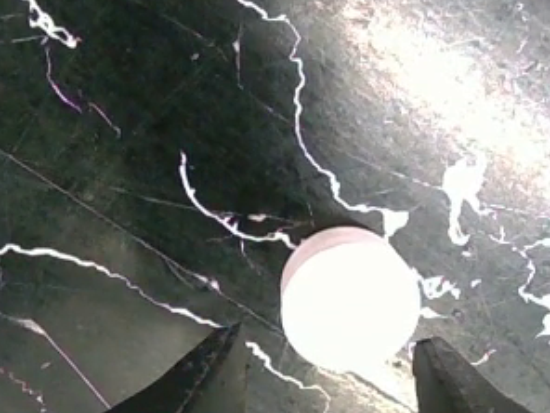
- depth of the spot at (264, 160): 163 millimeters
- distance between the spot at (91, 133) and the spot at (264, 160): 37 millimeters
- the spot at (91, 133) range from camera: 160 millimeters
